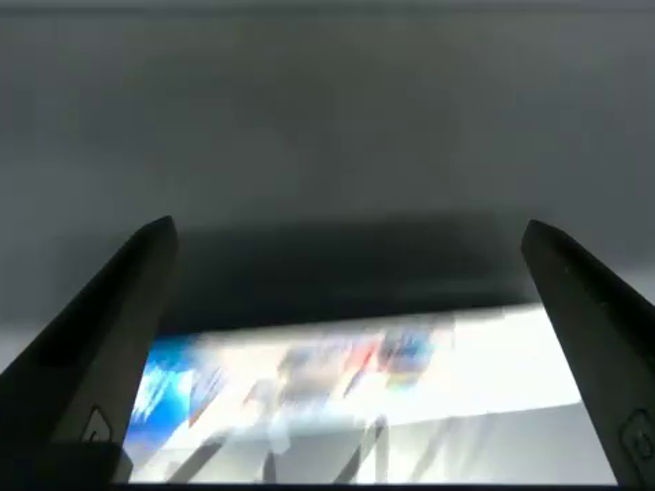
Prompt: What is the true 3D distance from the box located at 348,374 to point 30,63 in meters?
Response: Approx. 0.223 metres.

Prompt: Tell me the distance from the viewpoint to point 96,236. I need it in meters.
Response: Approx. 0.207 metres.

Prompt: Out of the box located at 348,374 and point 30,63, which is closer in?
Response: The box located at 348,374.

Prompt: From point 285,134, how far is point 236,210 in meters?
Response: Approx. 0.048 metres.

Prompt: What's the depth of point 285,134 in this frame in meters?
Response: Approx. 0.230 metres.

